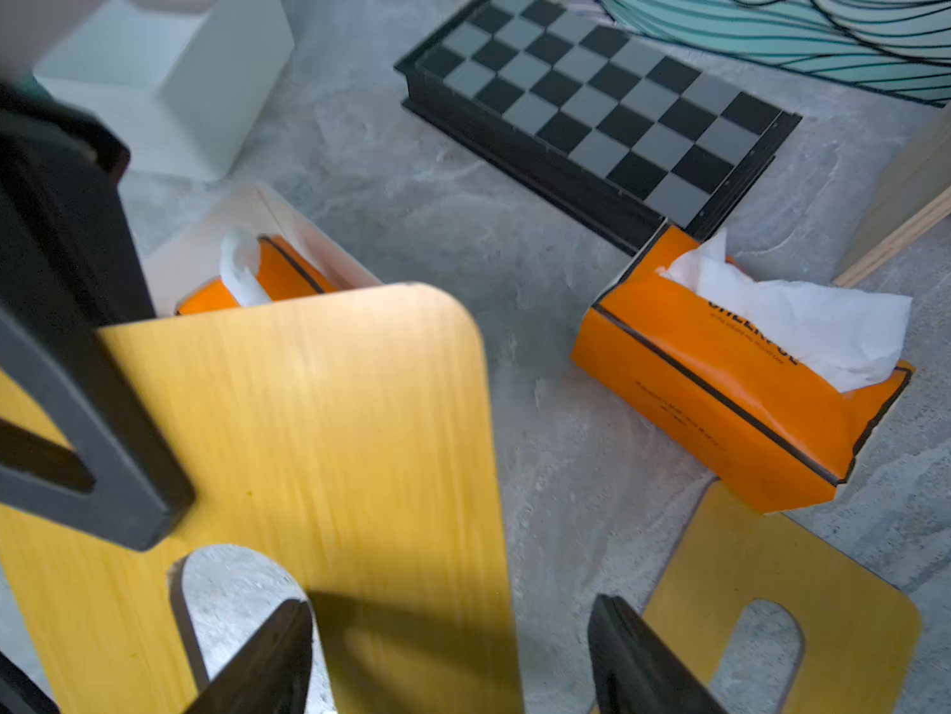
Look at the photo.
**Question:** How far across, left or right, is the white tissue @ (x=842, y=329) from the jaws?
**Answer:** 19.7 cm right

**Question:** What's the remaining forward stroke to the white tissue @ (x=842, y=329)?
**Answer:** ~14.0 cm

